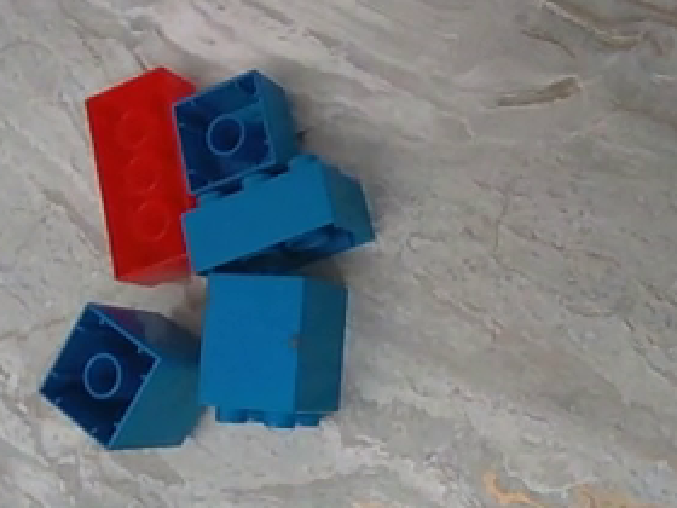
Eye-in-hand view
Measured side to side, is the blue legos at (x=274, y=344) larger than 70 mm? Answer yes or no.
No.

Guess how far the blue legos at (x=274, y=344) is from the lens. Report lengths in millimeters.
266 mm.

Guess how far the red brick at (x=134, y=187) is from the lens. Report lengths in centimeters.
30.2 cm.

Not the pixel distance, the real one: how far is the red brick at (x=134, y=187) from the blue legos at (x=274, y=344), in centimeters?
7.7 cm.

